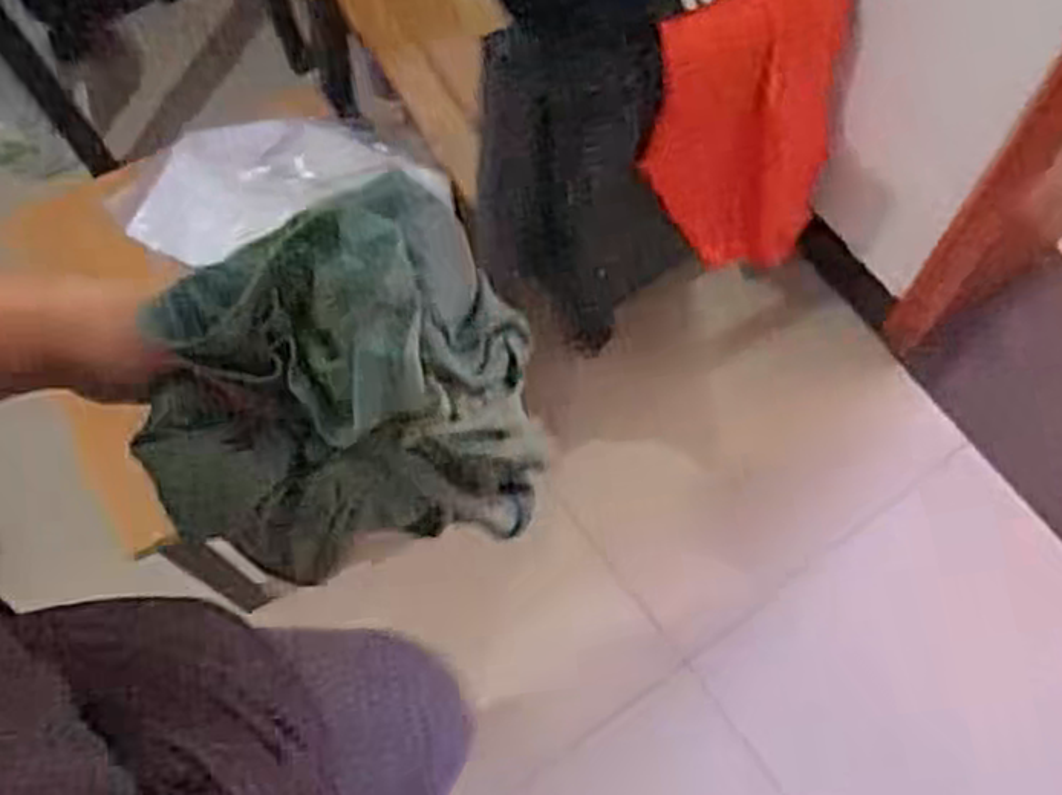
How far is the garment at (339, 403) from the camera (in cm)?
44.4
